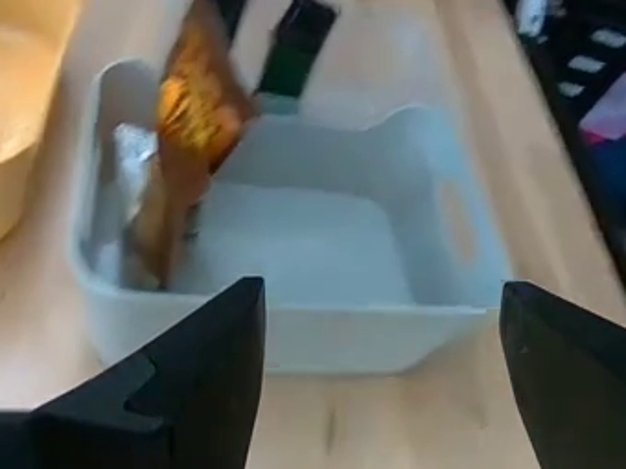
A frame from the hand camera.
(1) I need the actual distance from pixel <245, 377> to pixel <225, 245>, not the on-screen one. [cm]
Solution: 25.6 cm
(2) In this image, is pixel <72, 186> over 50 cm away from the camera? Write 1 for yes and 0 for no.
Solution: 0
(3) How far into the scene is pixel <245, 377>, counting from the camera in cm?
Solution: 9.2 cm
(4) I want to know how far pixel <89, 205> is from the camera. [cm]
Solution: 25.5 cm
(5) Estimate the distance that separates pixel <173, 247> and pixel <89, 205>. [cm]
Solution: 5.4 cm
